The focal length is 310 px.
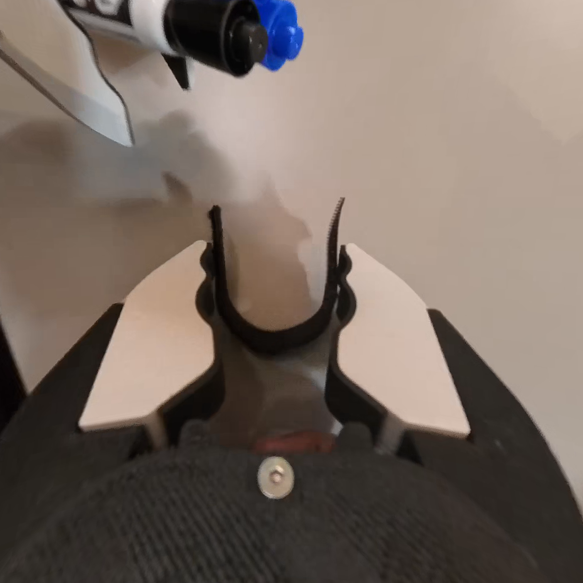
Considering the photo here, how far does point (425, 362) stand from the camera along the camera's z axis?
0.261 ft

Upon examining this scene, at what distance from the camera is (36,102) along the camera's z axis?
174mm

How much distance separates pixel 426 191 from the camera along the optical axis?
17.4 cm

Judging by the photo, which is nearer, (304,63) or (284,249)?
(284,249)

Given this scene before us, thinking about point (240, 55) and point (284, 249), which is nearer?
point (240, 55)

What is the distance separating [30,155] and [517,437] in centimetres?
24.7

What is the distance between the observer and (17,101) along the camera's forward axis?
0.570 feet

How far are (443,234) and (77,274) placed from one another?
19.6 centimetres

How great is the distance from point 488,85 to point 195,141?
7.30 inches

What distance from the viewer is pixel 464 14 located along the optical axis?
198mm

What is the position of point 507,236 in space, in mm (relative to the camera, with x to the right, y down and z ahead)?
(116, -31, 171)

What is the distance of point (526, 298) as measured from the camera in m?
0.165

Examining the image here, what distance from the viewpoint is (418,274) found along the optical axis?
165 millimetres

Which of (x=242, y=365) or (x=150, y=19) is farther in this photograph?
(x=242, y=365)

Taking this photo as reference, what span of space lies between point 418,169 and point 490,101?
6.9 centimetres

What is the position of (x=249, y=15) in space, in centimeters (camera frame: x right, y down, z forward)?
(-1.1, -7.5, 7.7)

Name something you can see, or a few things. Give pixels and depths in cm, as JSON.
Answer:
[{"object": "black strap", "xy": [273, 337], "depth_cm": 15.5}]

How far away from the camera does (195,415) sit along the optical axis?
0.240 ft
